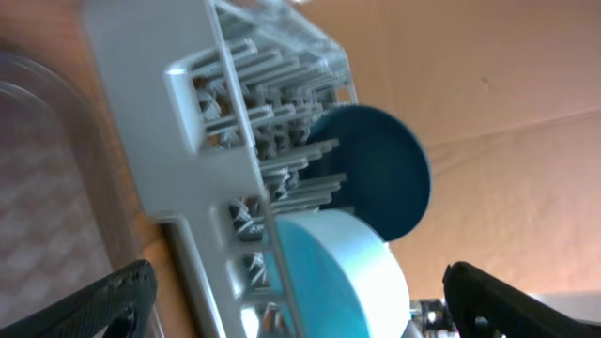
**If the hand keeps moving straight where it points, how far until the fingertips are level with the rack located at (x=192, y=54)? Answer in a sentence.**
Along the gripper's pointing direction, the rack located at (x=192, y=54) lies ahead of the fingertips by 136 millimeters.

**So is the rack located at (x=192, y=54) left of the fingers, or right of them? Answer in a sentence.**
In this image, the rack located at (x=192, y=54) sits on the gripper's left.

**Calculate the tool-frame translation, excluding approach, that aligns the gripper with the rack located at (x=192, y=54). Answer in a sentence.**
The gripper should go 70 millimeters to the left and 53 millimeters up.

